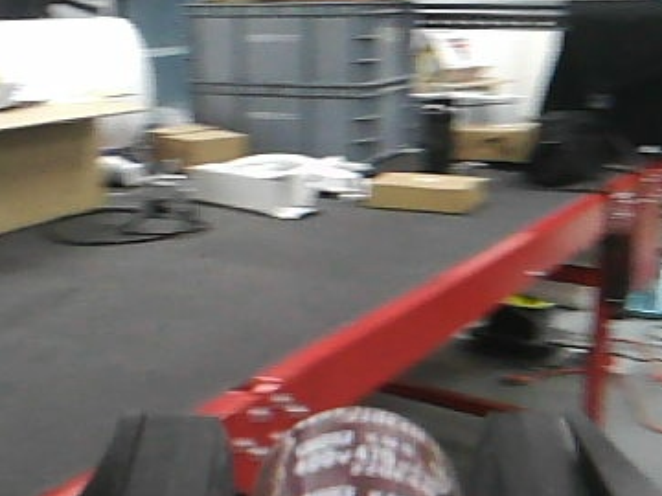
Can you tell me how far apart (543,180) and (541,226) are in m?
0.47

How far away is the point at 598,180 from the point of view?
2179 mm

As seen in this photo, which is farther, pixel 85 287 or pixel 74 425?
pixel 85 287

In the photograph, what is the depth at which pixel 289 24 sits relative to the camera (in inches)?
94.63

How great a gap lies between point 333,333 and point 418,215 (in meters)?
0.72

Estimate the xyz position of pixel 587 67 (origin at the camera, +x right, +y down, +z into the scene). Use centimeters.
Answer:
(67.0, -47.5, 236.2)

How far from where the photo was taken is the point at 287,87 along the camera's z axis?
2.44 meters

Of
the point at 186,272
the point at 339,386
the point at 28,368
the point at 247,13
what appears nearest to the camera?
the point at 339,386

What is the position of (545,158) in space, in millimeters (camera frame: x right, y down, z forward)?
(513, -214, 2165)

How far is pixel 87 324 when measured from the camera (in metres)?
1.29

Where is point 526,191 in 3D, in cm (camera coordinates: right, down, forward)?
(43.4, -12.5, 200.5)

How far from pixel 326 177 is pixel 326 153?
38.8cm

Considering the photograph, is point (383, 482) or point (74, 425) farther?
point (74, 425)

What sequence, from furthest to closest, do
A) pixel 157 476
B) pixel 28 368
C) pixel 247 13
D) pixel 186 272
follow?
pixel 247 13, pixel 186 272, pixel 28 368, pixel 157 476

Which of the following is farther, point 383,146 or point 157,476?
point 383,146

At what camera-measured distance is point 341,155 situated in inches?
94.39

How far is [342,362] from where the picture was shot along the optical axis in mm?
847

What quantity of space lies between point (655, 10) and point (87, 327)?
1663 millimetres

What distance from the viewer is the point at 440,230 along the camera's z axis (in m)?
1.72

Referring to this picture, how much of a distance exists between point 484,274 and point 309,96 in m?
1.09

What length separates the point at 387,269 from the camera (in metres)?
1.49

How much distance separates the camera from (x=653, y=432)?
2429mm

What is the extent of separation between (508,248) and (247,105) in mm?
1144
